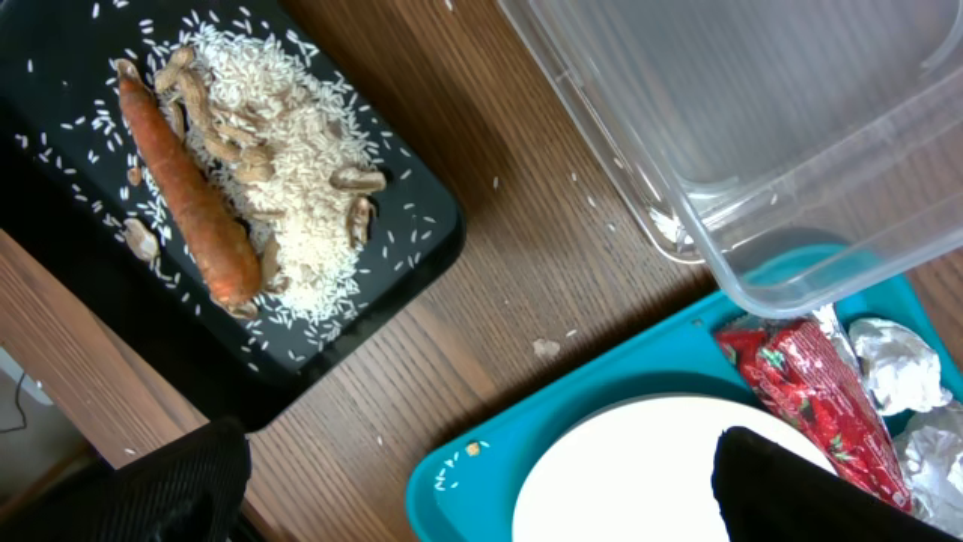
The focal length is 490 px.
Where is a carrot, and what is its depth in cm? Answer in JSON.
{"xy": [215, 235], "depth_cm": 24.8}
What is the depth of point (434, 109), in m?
0.251
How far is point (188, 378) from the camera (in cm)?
26.9
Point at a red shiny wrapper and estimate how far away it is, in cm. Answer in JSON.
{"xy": [793, 369], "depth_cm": 23.8}
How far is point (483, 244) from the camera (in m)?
0.268
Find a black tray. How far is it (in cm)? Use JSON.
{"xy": [243, 384], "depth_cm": 29.4}
